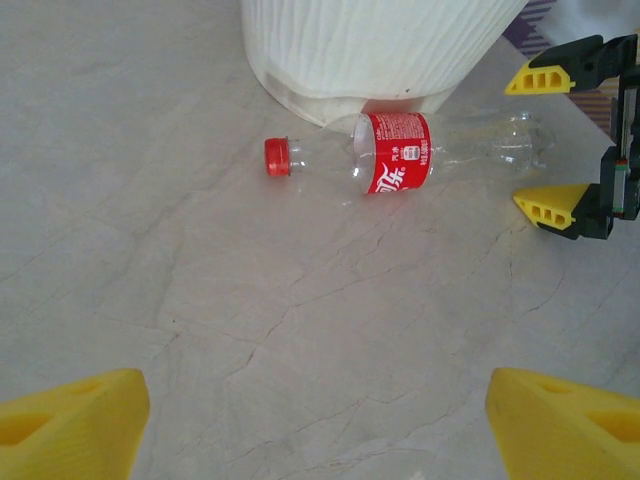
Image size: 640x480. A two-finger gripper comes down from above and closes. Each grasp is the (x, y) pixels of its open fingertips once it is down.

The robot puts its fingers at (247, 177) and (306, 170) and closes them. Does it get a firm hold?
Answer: Yes

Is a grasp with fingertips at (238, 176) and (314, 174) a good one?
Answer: Yes

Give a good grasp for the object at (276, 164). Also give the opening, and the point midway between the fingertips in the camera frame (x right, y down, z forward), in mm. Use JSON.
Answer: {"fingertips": [[247, 149], [306, 175]], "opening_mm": 55, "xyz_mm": [-32, -66, 332]}

